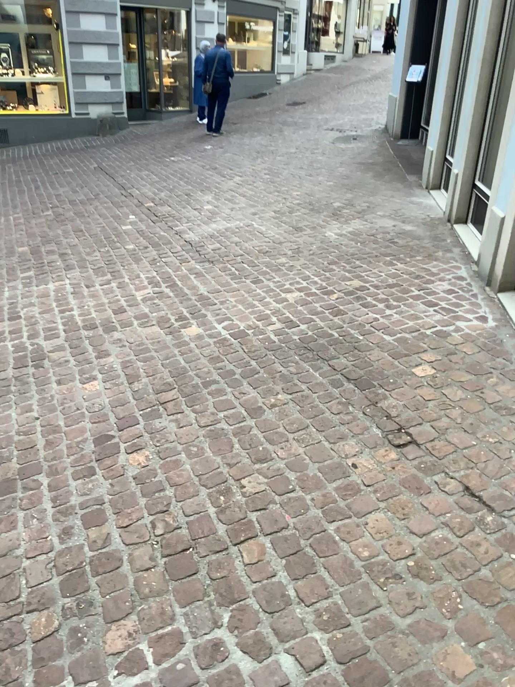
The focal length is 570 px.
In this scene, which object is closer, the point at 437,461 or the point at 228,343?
the point at 437,461

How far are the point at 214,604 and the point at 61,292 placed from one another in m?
3.07

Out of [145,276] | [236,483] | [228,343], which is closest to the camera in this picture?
[236,483]

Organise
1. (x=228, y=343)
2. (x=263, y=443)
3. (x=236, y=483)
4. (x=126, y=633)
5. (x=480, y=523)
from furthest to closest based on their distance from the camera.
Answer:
(x=228, y=343) → (x=263, y=443) → (x=236, y=483) → (x=480, y=523) → (x=126, y=633)

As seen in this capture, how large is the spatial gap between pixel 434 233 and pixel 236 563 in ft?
12.0

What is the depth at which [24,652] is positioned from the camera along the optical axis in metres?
1.62

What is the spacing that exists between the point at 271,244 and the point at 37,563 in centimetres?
335

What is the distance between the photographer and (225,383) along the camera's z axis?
2.82 meters

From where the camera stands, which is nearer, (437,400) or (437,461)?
(437,461)

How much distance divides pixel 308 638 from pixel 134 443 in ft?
3.86

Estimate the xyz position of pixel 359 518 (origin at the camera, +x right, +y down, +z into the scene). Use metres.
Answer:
(0.35, 0.62, 1.94)

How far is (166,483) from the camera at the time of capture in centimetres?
220

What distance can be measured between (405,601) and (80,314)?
287 cm

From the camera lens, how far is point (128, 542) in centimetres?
194

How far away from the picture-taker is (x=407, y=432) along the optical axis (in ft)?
7.71

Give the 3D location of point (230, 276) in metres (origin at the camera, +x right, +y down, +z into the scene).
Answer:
(-0.19, -0.44, 4.18)

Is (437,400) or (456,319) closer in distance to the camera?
(437,400)

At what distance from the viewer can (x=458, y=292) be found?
366 cm

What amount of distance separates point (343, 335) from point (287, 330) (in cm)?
33

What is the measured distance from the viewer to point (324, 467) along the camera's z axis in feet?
7.21

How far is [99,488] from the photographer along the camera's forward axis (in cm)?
221

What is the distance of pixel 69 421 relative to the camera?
8.73ft

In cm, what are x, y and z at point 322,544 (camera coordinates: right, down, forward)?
(21, 68, 185)
